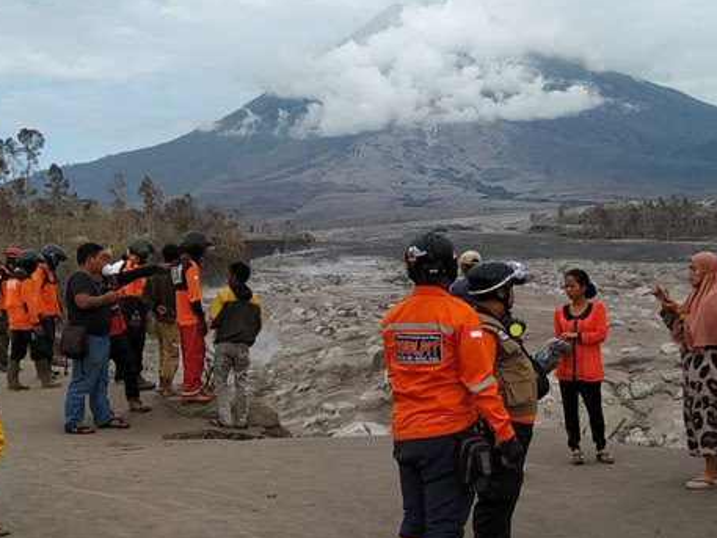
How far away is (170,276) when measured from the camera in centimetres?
1012

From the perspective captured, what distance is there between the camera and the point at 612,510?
595 centimetres

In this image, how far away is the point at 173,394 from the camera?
10.2 metres

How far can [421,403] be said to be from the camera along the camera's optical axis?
396 centimetres

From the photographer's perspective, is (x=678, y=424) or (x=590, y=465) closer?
(x=590, y=465)

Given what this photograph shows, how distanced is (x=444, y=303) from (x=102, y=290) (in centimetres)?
569

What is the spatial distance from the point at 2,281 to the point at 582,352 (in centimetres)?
853

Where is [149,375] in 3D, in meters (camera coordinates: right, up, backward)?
(-3.41, -1.74, -13.58)

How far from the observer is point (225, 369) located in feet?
29.7

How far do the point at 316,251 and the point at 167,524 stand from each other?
67.2 m

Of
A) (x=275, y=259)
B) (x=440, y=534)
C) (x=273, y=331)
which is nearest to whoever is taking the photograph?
(x=440, y=534)

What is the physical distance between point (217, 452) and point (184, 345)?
2.13m

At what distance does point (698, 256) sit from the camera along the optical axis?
6.53 meters

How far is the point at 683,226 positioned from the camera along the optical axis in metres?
71.9

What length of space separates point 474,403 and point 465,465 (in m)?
0.29

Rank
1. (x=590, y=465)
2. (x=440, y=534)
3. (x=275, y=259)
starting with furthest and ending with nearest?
(x=275, y=259), (x=590, y=465), (x=440, y=534)

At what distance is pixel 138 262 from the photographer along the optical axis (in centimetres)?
1026

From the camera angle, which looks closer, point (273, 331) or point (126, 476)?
point (126, 476)

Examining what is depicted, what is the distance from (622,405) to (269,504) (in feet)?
22.1

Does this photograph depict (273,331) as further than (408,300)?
Yes

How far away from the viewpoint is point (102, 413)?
345 inches

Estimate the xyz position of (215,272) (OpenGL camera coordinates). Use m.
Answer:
(-7.21, -0.16, -42.17)

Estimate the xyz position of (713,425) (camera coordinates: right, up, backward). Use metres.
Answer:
(2.63, -1.17, -6.32)
